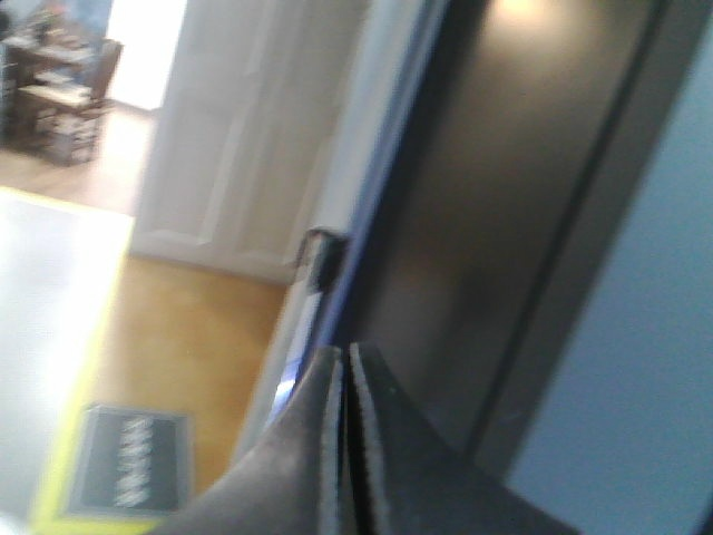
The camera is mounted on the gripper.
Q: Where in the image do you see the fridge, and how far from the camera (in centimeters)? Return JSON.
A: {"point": [525, 213], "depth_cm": 73}
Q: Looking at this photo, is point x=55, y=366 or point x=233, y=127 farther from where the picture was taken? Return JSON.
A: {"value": "point x=233, y=127"}
